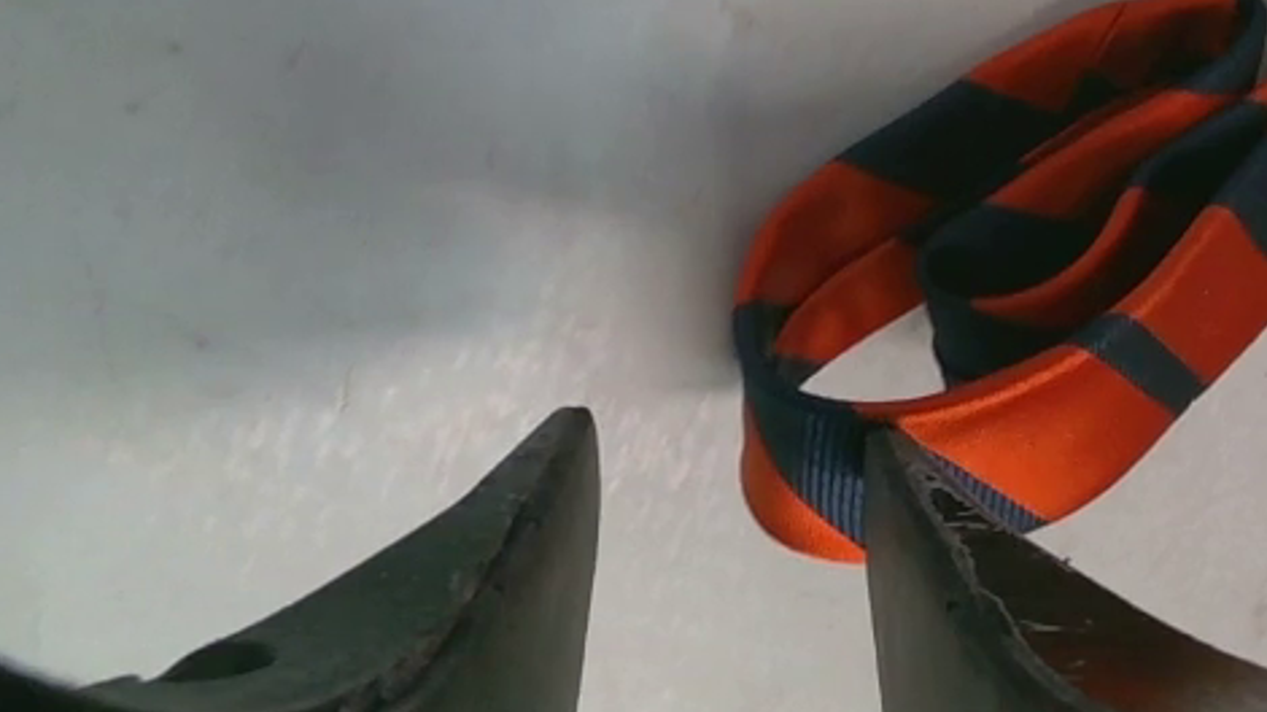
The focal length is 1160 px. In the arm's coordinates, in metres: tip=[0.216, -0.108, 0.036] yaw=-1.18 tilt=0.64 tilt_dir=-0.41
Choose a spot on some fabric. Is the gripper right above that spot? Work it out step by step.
Fabric: pixel (1117, 190)
Spot straight below the gripper: (623, 348)
Offset right in the image ~ 0.072 m
Offset up in the image ~ 0.020 m
Image right, in the arm's axes = (cos(yaw), sin(yaw)) = (cos(-1.18), sin(-1.18)) = (0.381, -0.925)
Image up, in the arm's axes = (-sin(yaw), cos(yaw)) = (0.925, 0.381)
Move = offset right * image right + offset up * image up = 0.072 * (0.381, -0.925) + 0.020 * (0.925, 0.381) = (0.046, -0.059) m
Goal = tip + move = (0.216, -0.108) + (0.046, -0.059) = (0.262, -0.167) m
Distance to move = sqrt(0.046**2 + (-0.059)**2) = 0.075 m
Lined up (within 0.02 m)? 0.075 >= 0.02, so no
